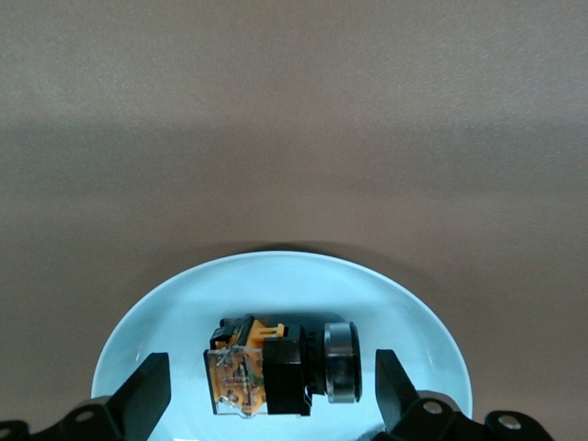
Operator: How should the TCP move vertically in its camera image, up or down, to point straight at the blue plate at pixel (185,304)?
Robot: up
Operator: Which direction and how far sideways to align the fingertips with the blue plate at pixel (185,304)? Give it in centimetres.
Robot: left by 4.4
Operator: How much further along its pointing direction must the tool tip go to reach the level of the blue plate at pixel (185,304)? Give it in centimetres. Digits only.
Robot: 1.0
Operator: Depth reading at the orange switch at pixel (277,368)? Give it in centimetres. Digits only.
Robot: 14.8
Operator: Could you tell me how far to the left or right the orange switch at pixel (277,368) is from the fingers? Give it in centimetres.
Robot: right by 0.2
